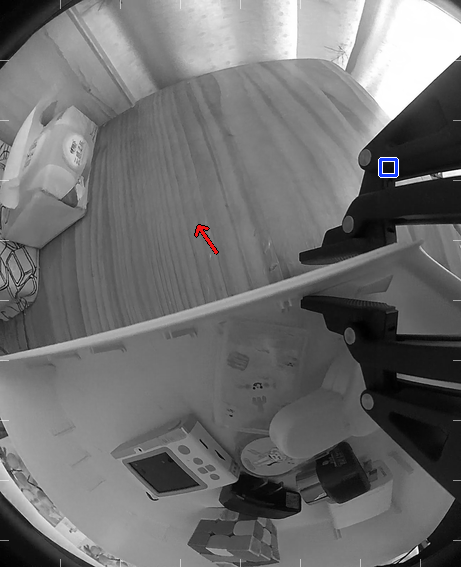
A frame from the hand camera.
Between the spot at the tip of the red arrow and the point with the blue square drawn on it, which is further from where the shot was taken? The spot at the tip of the red arrow.
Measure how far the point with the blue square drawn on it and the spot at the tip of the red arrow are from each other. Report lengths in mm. 147 mm.
